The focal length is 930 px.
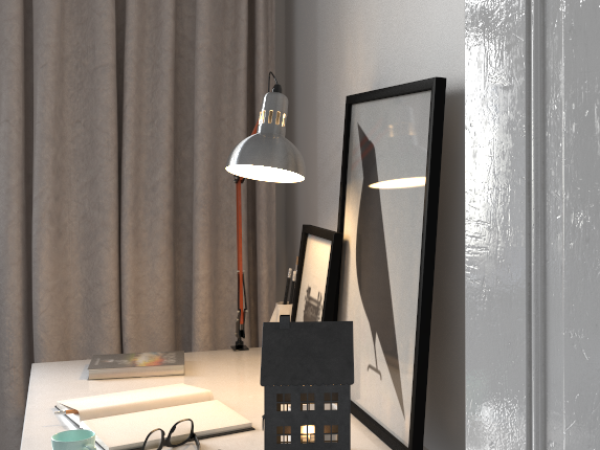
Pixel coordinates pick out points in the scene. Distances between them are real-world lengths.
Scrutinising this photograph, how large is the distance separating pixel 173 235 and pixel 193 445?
974 millimetres

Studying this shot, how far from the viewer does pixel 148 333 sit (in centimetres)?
250

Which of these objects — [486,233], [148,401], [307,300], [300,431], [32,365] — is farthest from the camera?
[32,365]

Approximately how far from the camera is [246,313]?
2544mm

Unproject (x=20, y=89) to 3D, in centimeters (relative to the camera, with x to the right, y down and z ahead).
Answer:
(-70, -34, 239)

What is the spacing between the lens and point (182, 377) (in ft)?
6.95

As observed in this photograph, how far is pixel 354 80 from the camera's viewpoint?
2.04 metres

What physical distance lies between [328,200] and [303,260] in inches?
8.2

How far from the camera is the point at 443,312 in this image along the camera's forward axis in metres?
1.58

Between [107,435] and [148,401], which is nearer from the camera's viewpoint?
[107,435]

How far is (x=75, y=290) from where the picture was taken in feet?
8.11

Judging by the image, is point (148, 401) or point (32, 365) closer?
point (148, 401)

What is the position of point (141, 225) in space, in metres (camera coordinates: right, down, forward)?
(-0.41, 0.00, 2.49)

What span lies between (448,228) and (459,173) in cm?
10

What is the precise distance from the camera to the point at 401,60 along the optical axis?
1745 millimetres

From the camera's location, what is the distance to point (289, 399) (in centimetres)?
149

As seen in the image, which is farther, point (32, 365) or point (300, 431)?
point (32, 365)

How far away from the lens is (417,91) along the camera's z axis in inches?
60.4

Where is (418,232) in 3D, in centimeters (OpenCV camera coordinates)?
(19, 1, 151)

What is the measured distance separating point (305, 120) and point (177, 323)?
0.65 metres

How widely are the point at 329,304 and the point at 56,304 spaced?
0.85m

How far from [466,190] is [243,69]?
152 centimetres

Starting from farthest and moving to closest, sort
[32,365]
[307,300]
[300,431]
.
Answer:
[32,365] → [307,300] → [300,431]
